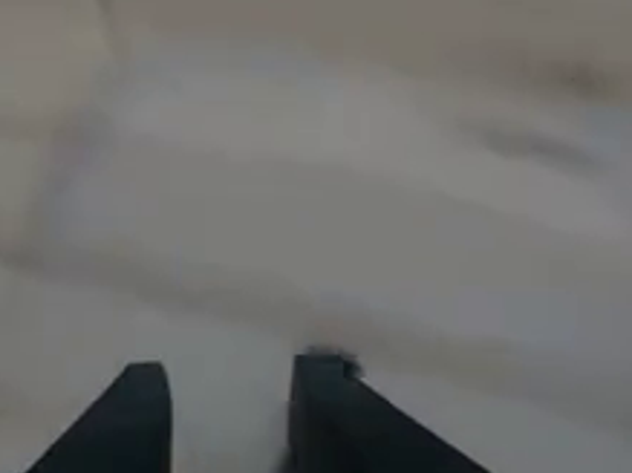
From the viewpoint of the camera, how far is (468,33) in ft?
0.675

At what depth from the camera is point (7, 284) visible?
0.597 ft

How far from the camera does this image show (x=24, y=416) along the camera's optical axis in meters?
0.174

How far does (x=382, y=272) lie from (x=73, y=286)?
2.37 inches

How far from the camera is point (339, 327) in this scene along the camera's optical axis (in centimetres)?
18.4

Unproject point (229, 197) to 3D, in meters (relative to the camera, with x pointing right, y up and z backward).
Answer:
(-0.018, 0.008, -0.191)

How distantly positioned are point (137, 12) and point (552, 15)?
0.285 feet

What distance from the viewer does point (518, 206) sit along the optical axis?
0.636 feet

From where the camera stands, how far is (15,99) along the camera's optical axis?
195 mm

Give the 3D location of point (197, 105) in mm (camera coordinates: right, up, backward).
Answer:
(-25, 28, -197)

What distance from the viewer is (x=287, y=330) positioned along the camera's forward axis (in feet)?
0.600

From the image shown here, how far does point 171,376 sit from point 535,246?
0.241ft

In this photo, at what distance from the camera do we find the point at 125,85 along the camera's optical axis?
7.78 inches

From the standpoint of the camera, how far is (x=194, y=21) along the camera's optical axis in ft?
0.667

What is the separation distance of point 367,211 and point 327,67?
0.108 feet

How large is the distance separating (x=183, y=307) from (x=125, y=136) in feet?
0.127

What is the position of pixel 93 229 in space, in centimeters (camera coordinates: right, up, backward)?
(-4.5, 0.1, -18.7)

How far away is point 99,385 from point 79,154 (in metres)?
0.049
